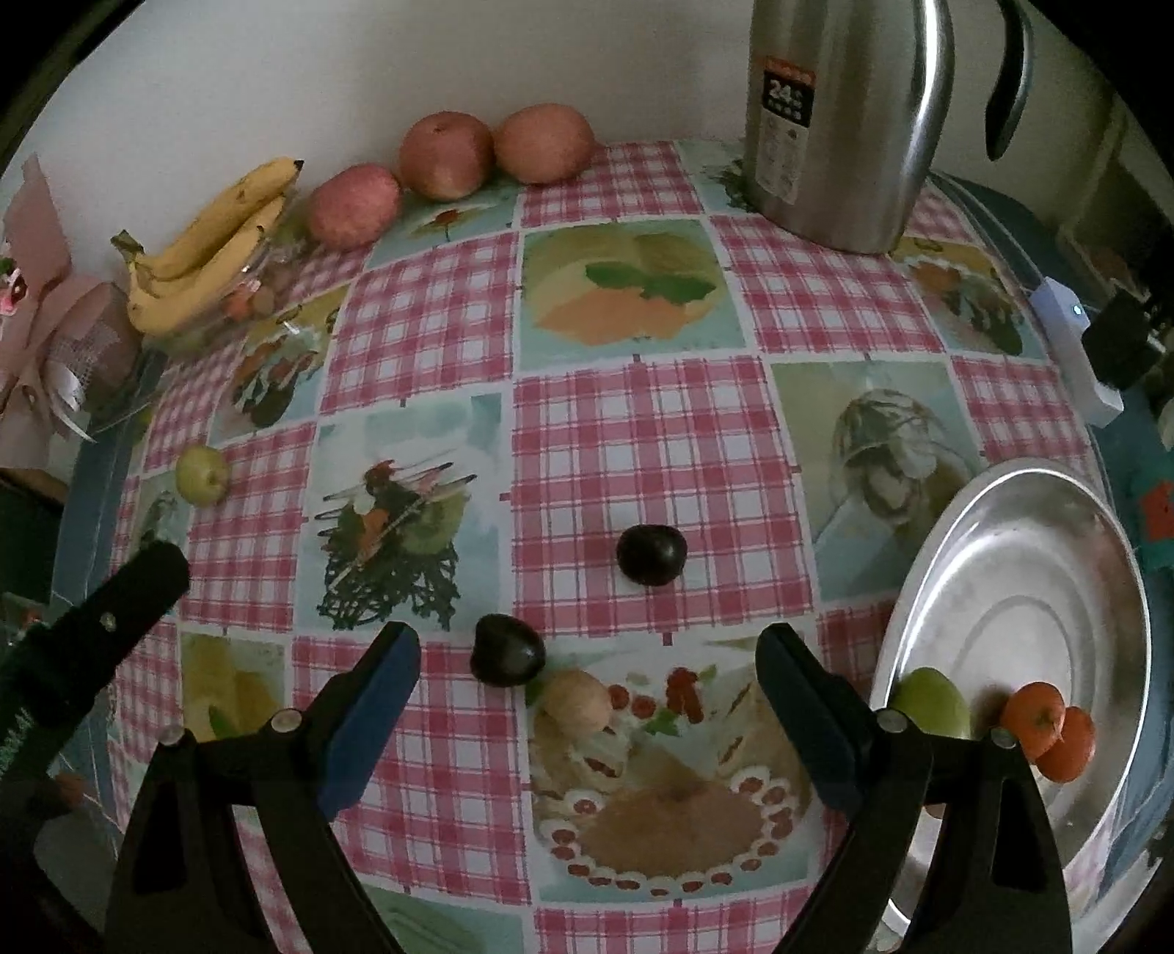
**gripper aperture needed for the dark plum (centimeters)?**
approximately 2.7 cm

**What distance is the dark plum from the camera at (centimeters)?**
approximately 15.4 cm

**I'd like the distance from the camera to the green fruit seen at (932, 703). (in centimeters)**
approximately 11.6 cm

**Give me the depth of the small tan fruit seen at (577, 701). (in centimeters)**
approximately 14.6 cm

